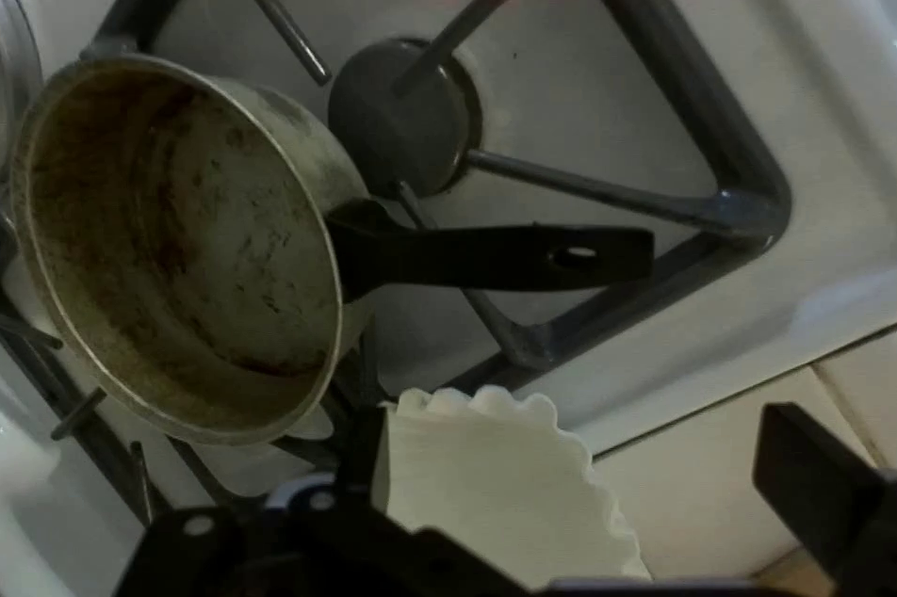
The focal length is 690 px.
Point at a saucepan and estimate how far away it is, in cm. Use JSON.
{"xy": [211, 241], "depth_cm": 33.7}
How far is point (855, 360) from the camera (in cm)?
25.4
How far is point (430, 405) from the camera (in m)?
0.29
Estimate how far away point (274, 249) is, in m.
0.32
